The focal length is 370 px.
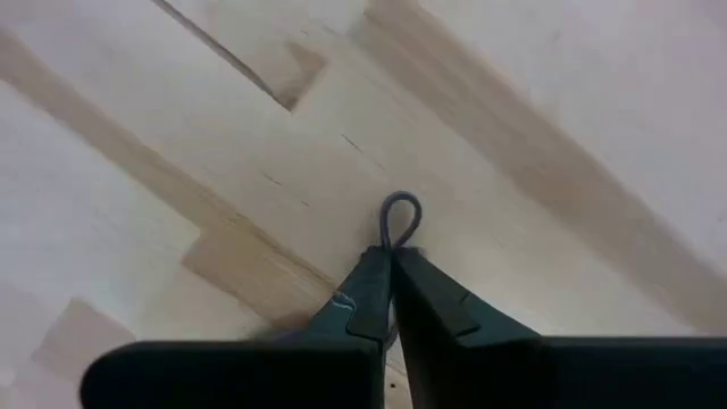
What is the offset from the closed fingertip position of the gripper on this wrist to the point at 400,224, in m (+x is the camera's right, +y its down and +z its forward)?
(0.001, -0.011, 0.002)

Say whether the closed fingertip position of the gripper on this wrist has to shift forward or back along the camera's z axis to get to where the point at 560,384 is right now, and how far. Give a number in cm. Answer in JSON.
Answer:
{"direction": "back", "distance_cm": 7.4}

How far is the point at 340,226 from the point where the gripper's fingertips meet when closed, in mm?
20

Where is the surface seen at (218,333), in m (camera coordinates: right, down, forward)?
(-0.047, 0.044, 0.121)

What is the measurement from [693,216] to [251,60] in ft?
0.446

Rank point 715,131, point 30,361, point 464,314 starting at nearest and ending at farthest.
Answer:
point 464,314 < point 715,131 < point 30,361

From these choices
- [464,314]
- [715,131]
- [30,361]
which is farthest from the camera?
[30,361]

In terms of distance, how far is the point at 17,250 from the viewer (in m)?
0.118

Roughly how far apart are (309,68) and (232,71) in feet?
0.073

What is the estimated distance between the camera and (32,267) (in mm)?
119

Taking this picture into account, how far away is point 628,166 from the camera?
4.14 inches

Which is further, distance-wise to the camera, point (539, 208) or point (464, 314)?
point (539, 208)

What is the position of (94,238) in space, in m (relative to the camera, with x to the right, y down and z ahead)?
(-0.084, 0.012, 0.116)

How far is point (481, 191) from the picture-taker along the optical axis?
0.355 ft

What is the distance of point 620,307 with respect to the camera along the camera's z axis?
113 millimetres

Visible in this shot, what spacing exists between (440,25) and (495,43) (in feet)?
0.053

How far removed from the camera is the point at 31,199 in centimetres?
11.4

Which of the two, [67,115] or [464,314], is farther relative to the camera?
[67,115]

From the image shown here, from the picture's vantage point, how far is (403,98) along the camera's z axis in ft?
0.342

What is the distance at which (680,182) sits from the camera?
0.105 meters

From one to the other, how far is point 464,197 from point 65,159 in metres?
0.121

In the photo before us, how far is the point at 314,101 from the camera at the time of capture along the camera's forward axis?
0.105 m

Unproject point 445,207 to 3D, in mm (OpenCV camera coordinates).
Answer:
(25, 2, 110)

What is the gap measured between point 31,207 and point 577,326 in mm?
176

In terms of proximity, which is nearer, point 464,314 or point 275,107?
point 464,314

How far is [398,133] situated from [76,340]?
0.127 metres

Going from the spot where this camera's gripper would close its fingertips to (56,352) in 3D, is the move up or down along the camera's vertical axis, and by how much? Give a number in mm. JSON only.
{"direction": "down", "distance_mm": 33}
